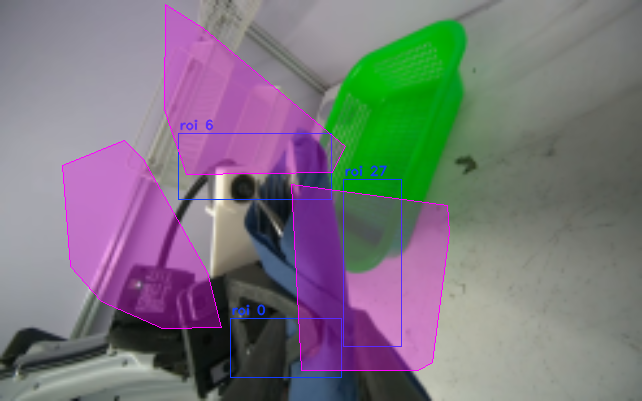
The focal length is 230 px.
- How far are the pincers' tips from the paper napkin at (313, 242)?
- 3.1 centimetres.
